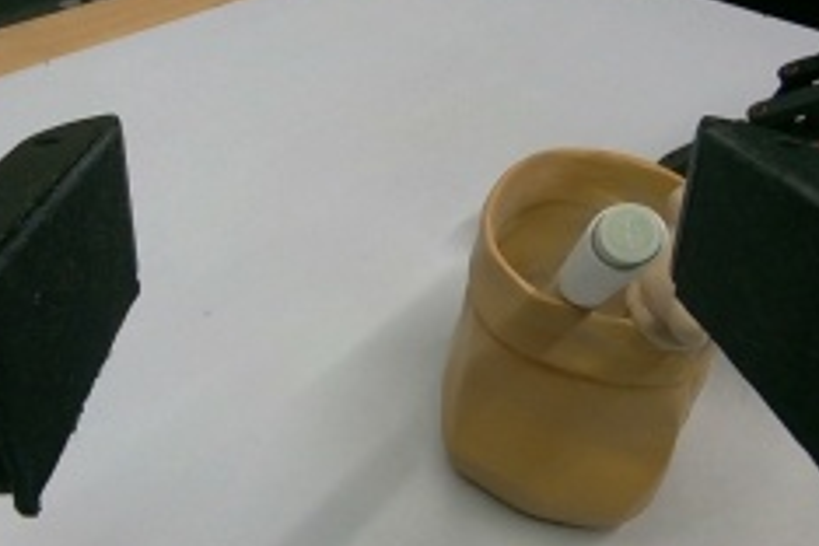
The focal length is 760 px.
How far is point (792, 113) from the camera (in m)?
0.28
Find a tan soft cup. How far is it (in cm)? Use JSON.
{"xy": [568, 393], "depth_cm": 18.8}
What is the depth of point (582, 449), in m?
0.20
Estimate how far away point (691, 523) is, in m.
0.22
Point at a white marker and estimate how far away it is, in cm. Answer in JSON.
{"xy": [624, 239], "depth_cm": 12.8}
